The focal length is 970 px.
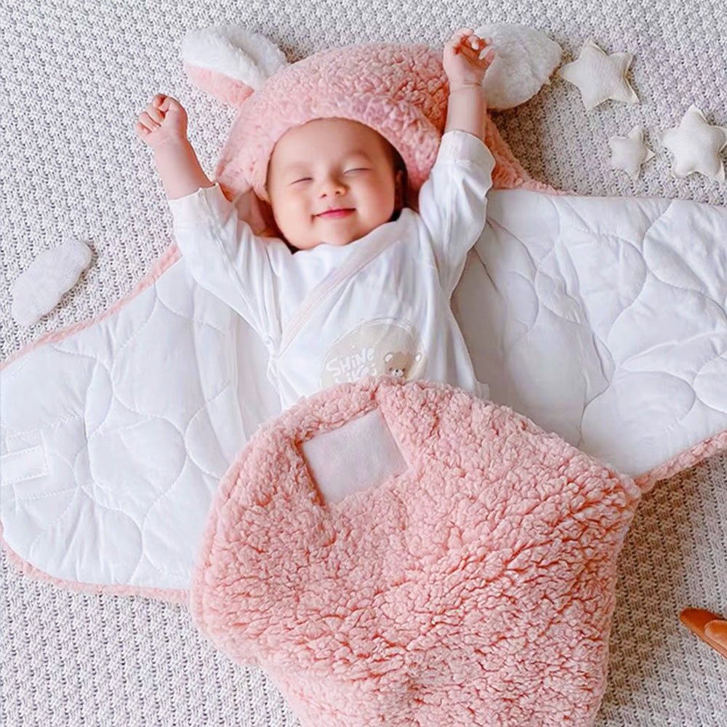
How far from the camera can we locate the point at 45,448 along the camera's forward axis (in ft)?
3.89

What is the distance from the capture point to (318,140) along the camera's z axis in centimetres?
110

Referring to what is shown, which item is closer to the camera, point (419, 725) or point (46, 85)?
point (419, 725)

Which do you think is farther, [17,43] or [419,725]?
[17,43]

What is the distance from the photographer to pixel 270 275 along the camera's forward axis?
1.13 m

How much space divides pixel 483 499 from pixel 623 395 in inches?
9.9

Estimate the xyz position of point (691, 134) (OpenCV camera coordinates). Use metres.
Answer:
(0.41, -0.29, 1.21)

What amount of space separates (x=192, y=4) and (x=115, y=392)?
1.75 feet

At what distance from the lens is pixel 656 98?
125 cm

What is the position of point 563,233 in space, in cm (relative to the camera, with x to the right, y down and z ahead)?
(24, -16, 119)

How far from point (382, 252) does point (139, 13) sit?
0.51 m

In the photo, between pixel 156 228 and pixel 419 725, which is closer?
pixel 419 725

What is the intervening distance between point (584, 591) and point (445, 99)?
23.0 inches

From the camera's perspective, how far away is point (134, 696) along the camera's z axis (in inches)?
47.0

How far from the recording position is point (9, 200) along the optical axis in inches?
50.4

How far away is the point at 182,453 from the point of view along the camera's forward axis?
3.79 feet

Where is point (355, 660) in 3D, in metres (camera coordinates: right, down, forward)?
(-0.01, 0.30, 0.98)

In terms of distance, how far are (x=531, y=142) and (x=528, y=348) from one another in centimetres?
28

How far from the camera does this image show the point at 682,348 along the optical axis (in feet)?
3.72

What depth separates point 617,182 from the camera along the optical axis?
4.06 feet

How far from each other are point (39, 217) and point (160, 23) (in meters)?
0.31
